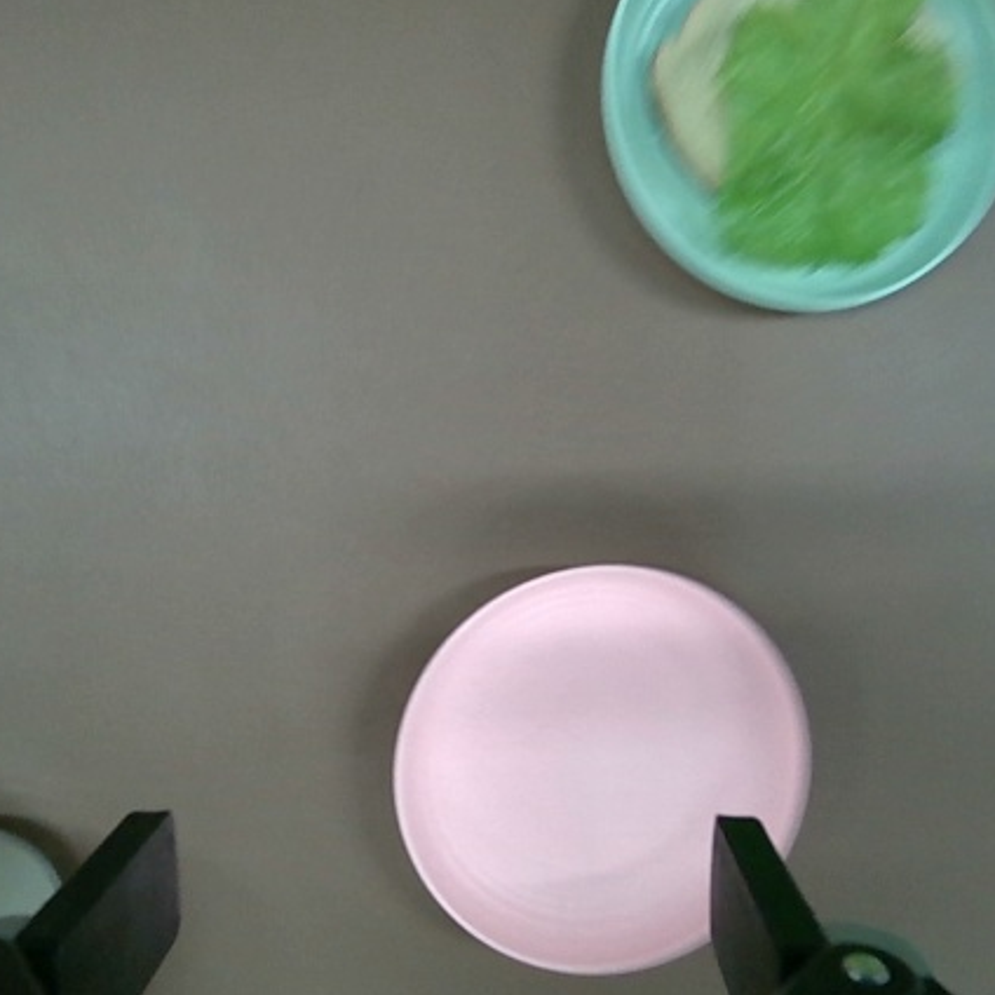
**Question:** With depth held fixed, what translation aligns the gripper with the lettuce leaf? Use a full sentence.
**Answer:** Lining the jaws up with the lettuce leaf requires a translation of 0.165 m right and 0.234 m up.

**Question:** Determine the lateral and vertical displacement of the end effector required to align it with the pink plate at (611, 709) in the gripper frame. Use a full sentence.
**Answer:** In the tool frame, pointing the fingers straight at the pink plate at (611, 709) calls for a shift of 0.065 m right and 0.053 m down.

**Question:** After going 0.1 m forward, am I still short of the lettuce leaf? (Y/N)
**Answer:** Y.

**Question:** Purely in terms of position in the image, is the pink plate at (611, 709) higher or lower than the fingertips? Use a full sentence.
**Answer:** The pink plate at (611, 709) is higher in the image.

